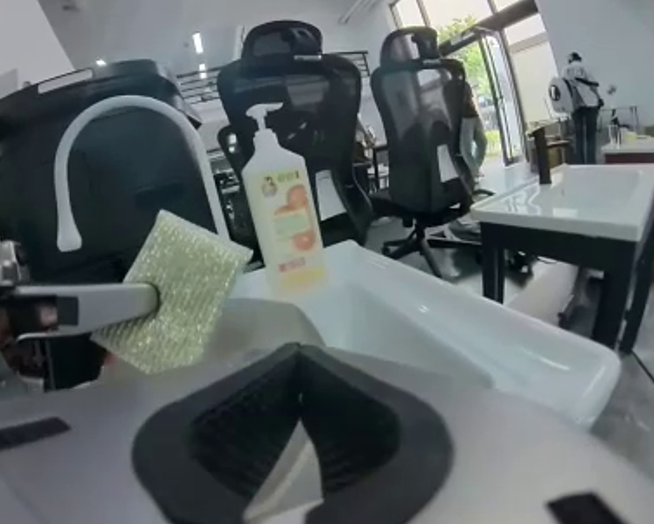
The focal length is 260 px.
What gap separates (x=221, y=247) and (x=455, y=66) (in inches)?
49.96

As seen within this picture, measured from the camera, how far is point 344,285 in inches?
16.92

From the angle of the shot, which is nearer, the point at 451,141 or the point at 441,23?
the point at 451,141

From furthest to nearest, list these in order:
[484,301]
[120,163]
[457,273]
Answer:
[457,273], [120,163], [484,301]

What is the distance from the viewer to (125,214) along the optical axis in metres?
0.491

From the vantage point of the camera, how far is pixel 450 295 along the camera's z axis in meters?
0.297

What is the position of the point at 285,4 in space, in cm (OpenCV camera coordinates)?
(-77.8, -516.9, 373.8)

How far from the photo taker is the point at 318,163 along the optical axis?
2.659ft

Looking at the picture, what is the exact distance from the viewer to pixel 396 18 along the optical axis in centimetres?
426.0

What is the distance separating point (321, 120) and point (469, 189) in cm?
76.6

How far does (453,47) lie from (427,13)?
1.073 metres

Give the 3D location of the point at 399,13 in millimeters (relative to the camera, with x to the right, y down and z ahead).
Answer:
(1719, -5343, 4119)

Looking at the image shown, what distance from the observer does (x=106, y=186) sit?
45.4cm

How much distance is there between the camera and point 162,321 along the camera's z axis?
19.0cm

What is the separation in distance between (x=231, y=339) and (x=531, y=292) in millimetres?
963

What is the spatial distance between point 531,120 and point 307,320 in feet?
17.125

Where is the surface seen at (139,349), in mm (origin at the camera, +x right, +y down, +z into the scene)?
(-148, 76, 182)

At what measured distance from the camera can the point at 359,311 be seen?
397 mm

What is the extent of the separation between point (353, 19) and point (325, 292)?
6.688 meters

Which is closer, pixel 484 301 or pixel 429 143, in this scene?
pixel 484 301

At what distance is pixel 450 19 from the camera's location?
3468mm

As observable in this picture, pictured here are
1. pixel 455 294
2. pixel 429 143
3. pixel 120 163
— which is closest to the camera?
pixel 455 294

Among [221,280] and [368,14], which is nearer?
[221,280]
